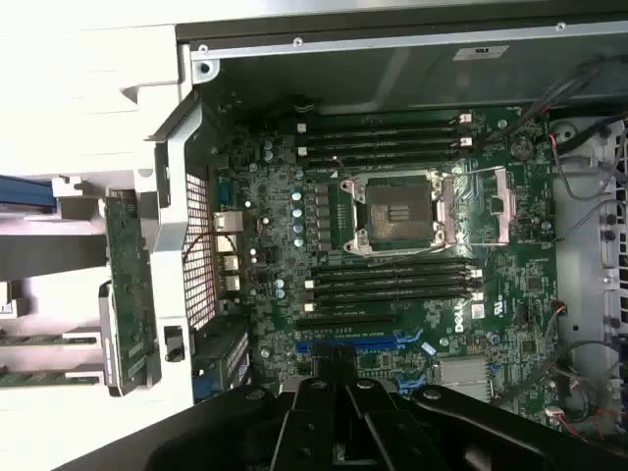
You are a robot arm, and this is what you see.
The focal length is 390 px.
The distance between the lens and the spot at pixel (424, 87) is 29.9 cm.
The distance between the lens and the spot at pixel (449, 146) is 34.8 cm.
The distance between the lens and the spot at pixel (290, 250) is 35.4 cm.
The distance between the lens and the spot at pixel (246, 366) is 33.3 cm.
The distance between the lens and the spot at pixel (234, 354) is 28.8 cm.
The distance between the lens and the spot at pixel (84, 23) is 20.3 cm.
